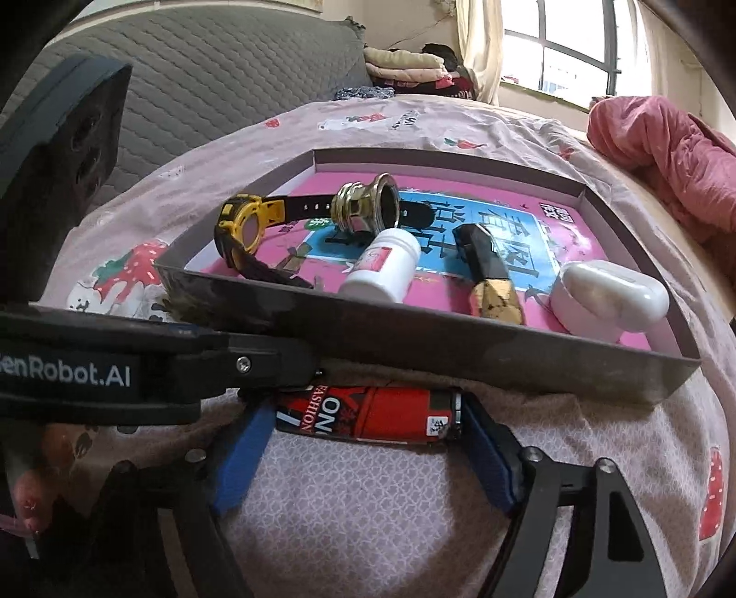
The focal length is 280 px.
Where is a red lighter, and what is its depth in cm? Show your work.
Pixel: (368, 413)
Edges: (367, 442), (368, 386)
Apparent size = √((368 − 367)² + (442 − 386)²) = 56 px
True size ≈ 2.2 cm
Depth = focal length × true size / apparent size = 280 × 2.2 / 56 = 11.0 cm
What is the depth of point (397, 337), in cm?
10.3
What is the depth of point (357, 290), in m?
0.109
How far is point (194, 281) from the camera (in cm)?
12.1
